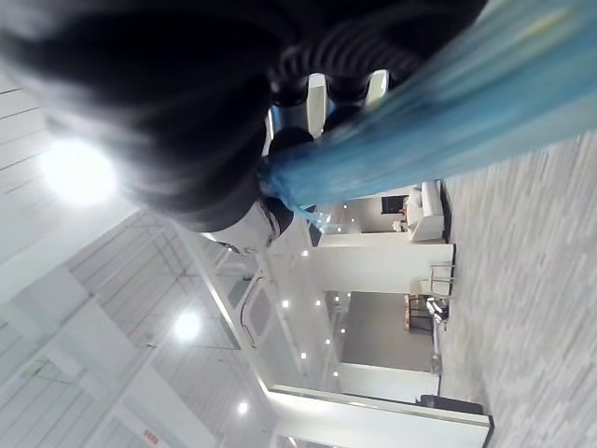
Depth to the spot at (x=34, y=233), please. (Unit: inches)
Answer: 66.9 inches
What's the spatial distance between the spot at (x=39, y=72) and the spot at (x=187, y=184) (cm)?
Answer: 3.1 centimeters
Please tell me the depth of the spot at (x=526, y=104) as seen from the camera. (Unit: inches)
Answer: 2.1 inches
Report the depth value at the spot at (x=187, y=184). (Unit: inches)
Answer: 2.6 inches
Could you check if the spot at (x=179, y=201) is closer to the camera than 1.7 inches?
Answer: no
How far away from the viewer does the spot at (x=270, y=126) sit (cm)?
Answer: 11.0 centimeters
